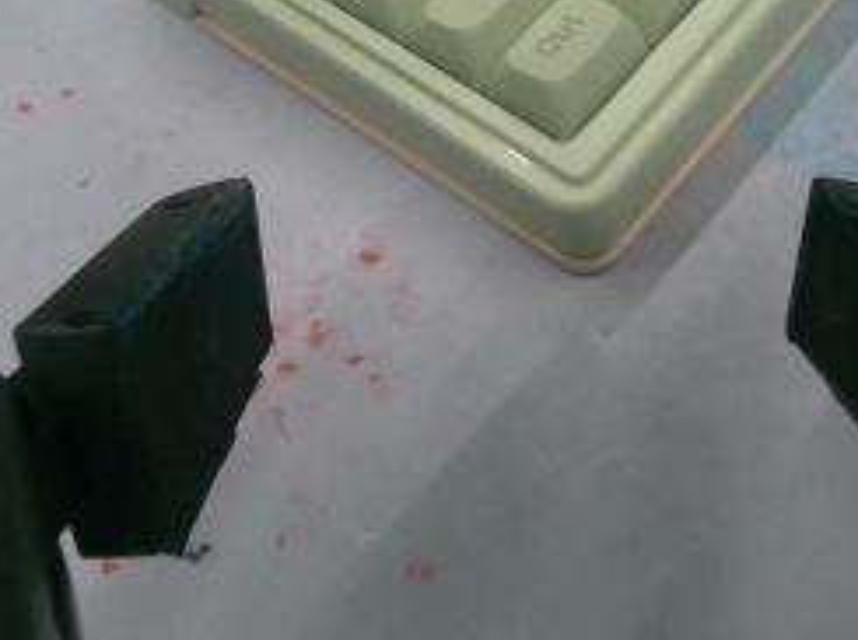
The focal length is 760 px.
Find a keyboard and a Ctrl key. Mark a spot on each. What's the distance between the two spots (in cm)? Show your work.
Keyboard: pixel (537, 12), depth: about 13.0 cm
Ctrl key: pixel (576, 54), depth: about 11.9 cm
Gap across the image: about 1.2 cm
Depth gap = 13.0 - 11.9 = 1.1 cm
Straight-line distance = sqrt(gap across the image^2 + depth gap^2) = sqrt(1.2^2 + 1.1^2) = 1.6 cm
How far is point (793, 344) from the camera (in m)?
0.121
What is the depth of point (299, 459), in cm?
13.1
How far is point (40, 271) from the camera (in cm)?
16.4
